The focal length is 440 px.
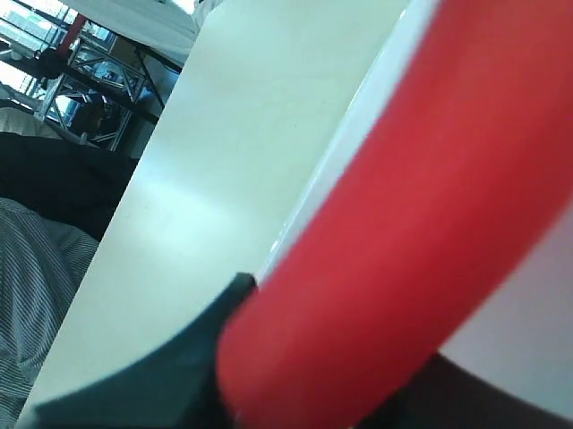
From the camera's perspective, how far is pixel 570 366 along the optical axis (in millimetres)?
76

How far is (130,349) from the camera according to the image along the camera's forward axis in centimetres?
38.5

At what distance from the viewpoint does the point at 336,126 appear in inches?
11.06

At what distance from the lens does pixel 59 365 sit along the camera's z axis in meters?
0.086

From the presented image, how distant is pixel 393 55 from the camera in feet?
0.863

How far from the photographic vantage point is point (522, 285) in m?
0.151

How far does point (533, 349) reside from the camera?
0.088 metres

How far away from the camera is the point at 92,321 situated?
0.097 meters

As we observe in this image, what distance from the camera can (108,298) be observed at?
0.343ft
